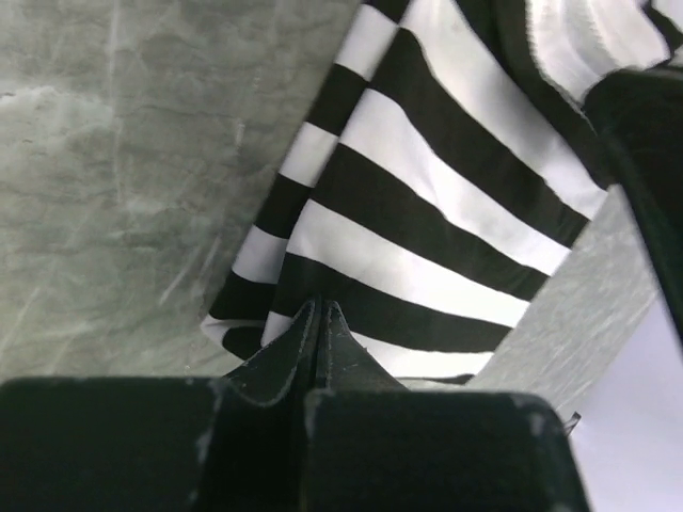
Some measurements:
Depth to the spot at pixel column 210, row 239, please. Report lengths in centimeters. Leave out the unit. 13.8
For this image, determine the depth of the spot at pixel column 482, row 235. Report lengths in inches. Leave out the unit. 7.6
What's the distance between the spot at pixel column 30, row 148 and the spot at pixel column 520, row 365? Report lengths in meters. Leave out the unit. 0.376
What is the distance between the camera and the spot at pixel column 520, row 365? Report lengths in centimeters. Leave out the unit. 36.8
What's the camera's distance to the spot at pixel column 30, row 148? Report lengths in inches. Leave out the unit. 3.9
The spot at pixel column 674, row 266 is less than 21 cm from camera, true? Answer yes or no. yes
